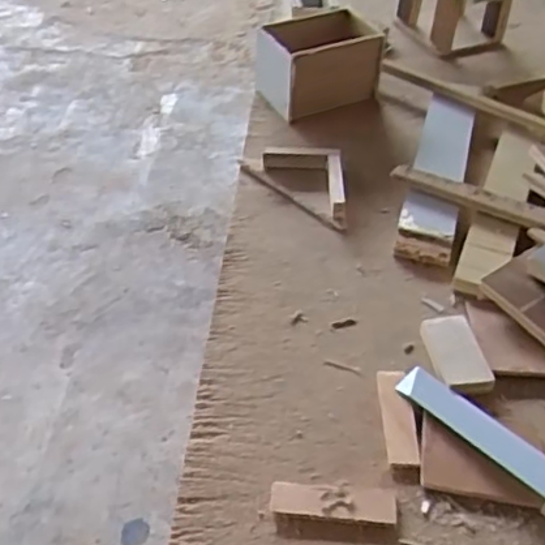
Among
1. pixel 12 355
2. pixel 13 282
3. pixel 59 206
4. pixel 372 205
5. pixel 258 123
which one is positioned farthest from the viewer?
pixel 59 206

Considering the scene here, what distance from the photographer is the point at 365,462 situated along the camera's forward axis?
45.9cm

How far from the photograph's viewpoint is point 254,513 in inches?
17.19

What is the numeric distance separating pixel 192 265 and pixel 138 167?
18.11 inches

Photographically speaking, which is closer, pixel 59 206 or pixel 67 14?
pixel 59 206

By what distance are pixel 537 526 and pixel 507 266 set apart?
0.201m

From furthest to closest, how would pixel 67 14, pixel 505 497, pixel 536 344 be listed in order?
pixel 67 14, pixel 536 344, pixel 505 497

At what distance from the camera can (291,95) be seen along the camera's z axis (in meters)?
0.735

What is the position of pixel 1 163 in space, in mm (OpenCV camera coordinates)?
(-733, -295, 1970)

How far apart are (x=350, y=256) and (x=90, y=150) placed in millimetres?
1588

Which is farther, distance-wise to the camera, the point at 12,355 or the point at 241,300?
the point at 12,355

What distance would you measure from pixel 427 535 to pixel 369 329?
16.2cm

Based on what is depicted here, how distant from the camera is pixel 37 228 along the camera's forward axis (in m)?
1.754

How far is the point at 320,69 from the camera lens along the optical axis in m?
0.726

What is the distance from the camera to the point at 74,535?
122.2cm

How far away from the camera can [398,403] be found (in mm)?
490

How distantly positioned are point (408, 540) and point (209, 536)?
11.6cm

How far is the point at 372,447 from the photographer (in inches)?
18.41

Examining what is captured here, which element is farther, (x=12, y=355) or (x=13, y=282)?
(x=13, y=282)

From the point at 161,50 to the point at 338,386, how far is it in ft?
7.263

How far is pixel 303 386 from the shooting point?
50.4 cm

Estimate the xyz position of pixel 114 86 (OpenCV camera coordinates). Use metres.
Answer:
(-0.499, -0.586, 2.292)

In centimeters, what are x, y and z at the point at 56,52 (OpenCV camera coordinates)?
(-72.5, -73.8, 244.1)
